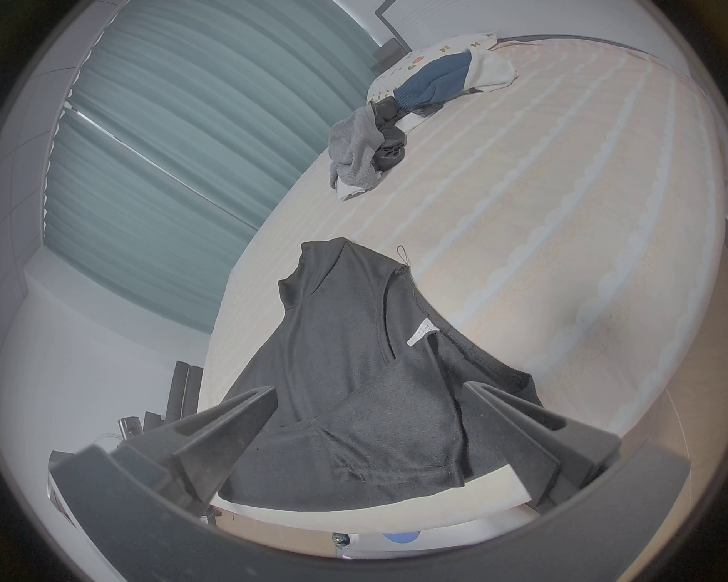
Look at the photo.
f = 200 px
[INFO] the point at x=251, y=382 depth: 37.7cm.
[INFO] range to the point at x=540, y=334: 11.9cm.
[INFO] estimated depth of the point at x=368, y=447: 15.9cm.
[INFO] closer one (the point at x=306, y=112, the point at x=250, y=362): The point at x=250, y=362.
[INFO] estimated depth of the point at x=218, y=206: 127.6cm.
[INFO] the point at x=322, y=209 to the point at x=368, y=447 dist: 53.3cm.
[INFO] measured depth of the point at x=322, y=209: 52.1cm.
